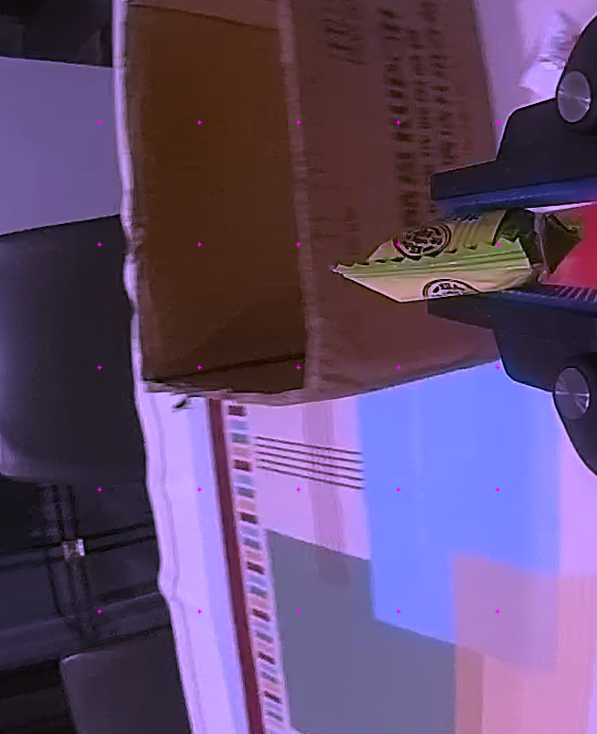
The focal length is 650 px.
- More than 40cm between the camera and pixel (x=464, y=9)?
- No.
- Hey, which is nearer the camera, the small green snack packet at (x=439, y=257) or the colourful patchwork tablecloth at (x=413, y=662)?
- Of the small green snack packet at (x=439, y=257) and the colourful patchwork tablecloth at (x=413, y=662), nearest the camera position is the small green snack packet.
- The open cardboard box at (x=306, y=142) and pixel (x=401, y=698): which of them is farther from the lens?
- Ranking the open cardboard box at (x=306, y=142) and pixel (x=401, y=698) by depth, the farther comes out as pixel (x=401, y=698).
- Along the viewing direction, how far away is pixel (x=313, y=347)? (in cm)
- Pixel (x=313, y=347) appears at a camera distance of 24.2cm.
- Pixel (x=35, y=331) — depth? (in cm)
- The distance from the camera to pixel (x=35, y=331) is 87.9cm.
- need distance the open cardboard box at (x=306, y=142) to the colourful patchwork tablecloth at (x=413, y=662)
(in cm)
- The distance from the open cardboard box at (x=306, y=142) to the colourful patchwork tablecloth at (x=413, y=662) is 36.8cm.
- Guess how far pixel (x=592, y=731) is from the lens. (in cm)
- The camera sees pixel (x=592, y=731) at a depth of 32.4cm.
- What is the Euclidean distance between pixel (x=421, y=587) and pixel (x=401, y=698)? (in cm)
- The actual distance between pixel (x=421, y=587) and pixel (x=401, y=698) is close to 10.9cm.
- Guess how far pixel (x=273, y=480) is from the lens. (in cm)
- The range from the camera to pixel (x=273, y=480) is 53.2cm.
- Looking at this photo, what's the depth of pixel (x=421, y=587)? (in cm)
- The estimated depth of pixel (x=421, y=587) from the camera is 41.9cm.
